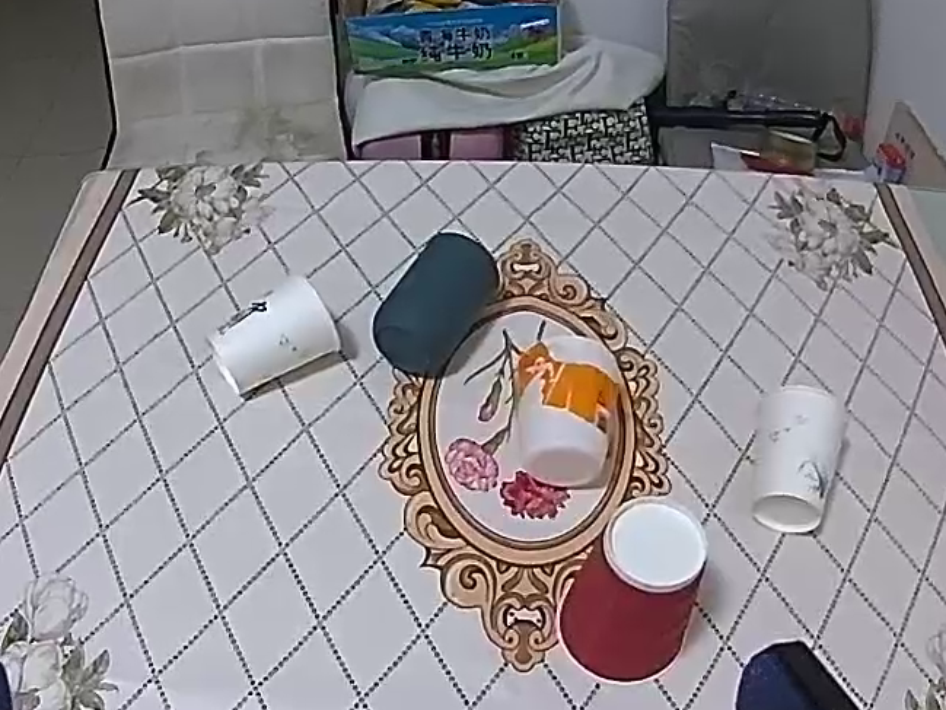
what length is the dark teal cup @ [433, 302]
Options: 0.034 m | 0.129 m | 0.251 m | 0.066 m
0.129 m
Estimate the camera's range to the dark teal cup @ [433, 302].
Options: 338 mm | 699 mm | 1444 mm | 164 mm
699 mm
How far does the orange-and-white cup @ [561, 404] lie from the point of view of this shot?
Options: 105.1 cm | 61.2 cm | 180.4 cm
61.2 cm
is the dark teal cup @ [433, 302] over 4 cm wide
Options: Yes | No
Yes
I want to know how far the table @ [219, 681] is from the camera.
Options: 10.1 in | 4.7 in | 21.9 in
21.9 in
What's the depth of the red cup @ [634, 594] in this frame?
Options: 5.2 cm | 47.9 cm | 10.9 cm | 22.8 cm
47.9 cm
